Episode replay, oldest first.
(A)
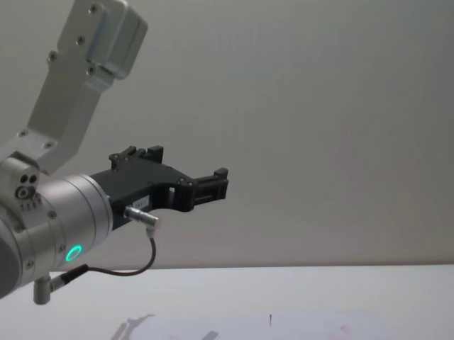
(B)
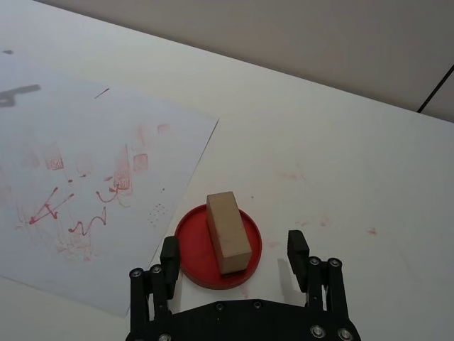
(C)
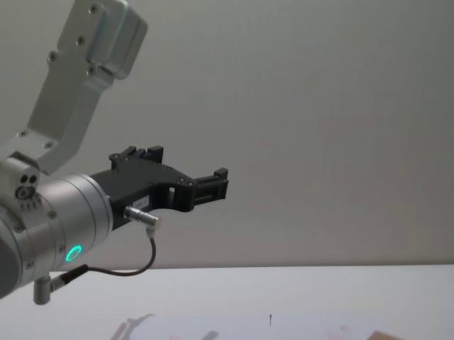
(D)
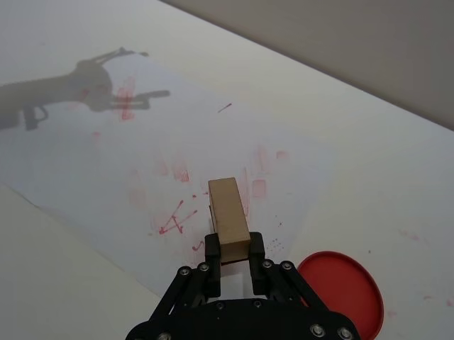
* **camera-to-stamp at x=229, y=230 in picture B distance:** 7.3in
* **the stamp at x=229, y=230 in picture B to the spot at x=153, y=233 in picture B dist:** 2.7in
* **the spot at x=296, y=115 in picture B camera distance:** 12.6in
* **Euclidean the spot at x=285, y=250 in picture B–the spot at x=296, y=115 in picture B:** 6.4in
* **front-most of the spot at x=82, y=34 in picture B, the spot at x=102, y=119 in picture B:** the spot at x=102, y=119 in picture B
